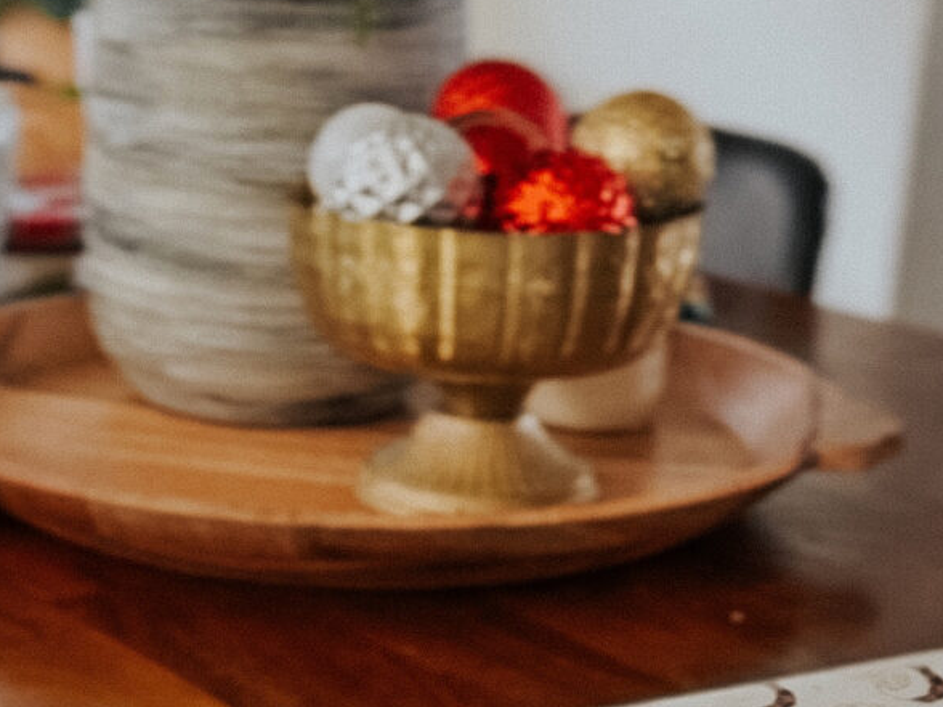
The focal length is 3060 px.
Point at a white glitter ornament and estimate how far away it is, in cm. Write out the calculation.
Position in the image: (392, 167)
Edges: (308, 153), (481, 185)
Span in pixels = √((481 − 308)² + (185 − 153)²) = 176 px
Actual span ≈ 7.3 cm
Depth = focal length × actual span / span in pixels = 3060 × 7.3 / 176 = 126.9 cm
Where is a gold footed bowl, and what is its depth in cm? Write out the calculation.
Position in the image: (486, 342)
Edges: (342, 353), (675, 315)
Span in pixels = √((675 − 342)² + (353 − 315)²) = 335 px
Actual span ≈ 14.3 cm
Depth = focal length × actual span / span in pixels = 3060 × 14.3 / 335 = 130.6 cm
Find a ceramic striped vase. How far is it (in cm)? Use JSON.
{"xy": [236, 140], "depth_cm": 141.6}
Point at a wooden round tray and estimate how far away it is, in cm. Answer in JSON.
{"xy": [303, 478], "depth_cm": 140.7}
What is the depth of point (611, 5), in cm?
439.3
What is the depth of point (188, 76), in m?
1.417
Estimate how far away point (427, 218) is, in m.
1.270
